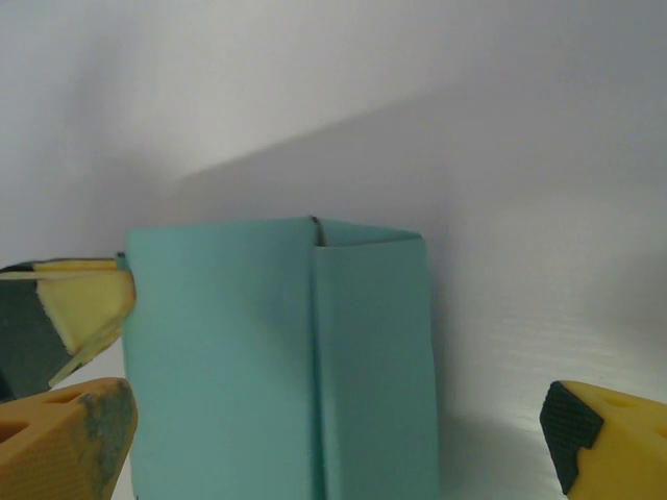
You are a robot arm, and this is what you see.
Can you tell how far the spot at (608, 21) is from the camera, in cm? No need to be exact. 10cm
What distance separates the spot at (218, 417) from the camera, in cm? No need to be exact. 14cm
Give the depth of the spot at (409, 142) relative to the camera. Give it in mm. 143mm
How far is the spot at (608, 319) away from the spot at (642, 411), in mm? 41mm
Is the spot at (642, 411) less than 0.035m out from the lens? No
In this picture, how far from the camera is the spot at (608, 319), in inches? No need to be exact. 4in
